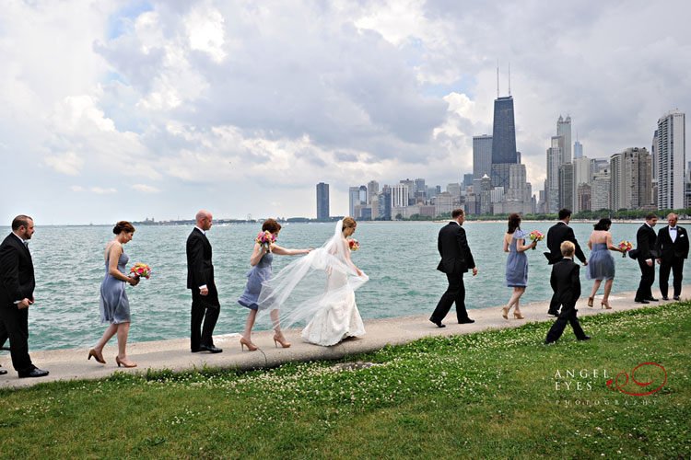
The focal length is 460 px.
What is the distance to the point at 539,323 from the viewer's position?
10.4 m

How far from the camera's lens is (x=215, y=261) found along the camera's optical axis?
48906mm

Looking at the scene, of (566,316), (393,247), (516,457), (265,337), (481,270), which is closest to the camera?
(516,457)

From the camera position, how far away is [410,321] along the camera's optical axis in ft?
37.2

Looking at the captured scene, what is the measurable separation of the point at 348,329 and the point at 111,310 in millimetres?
3920

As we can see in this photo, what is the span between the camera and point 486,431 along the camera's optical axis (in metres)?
4.75

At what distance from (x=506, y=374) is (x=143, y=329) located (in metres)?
15.3

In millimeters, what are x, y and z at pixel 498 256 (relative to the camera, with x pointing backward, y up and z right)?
(-54344, -3102, 18121)

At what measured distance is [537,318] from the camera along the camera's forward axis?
1122 centimetres

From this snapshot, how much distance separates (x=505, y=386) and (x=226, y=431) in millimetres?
3472

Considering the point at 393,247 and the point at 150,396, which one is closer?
the point at 150,396

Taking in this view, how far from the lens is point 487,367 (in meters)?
6.73

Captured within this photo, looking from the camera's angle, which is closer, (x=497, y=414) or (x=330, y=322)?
(x=497, y=414)

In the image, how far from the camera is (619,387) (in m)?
5.68

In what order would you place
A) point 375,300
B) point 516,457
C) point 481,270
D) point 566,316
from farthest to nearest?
point 481,270 → point 375,300 → point 566,316 → point 516,457

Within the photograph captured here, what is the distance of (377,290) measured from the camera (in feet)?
91.7

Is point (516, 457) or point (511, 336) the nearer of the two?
point (516, 457)

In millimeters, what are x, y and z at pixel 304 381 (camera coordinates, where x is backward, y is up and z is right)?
(-6461, -2129, -576)

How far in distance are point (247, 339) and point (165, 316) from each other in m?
14.0

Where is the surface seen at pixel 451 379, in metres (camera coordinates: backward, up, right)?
(-6.22, -2.03, 1.44)

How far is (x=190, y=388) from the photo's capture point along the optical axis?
20.4 feet

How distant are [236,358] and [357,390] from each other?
8.02 ft

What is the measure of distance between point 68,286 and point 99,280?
4.06 meters
